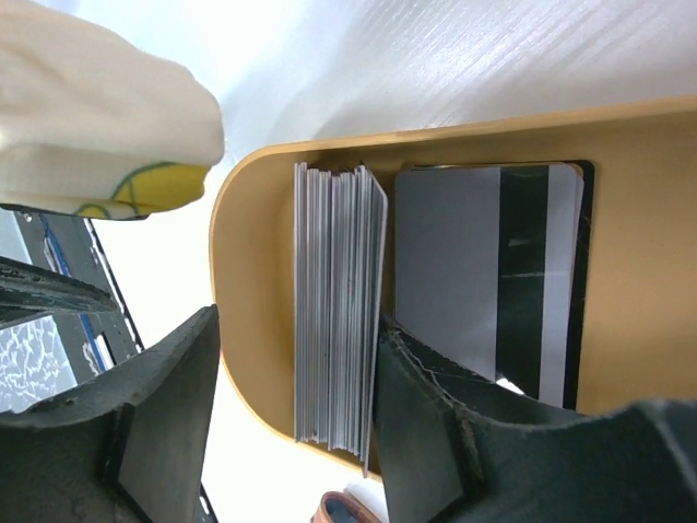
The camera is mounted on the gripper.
the tan oval shallow dish near (672, 315) lateral position vs fingertips: 97 mm to the right.
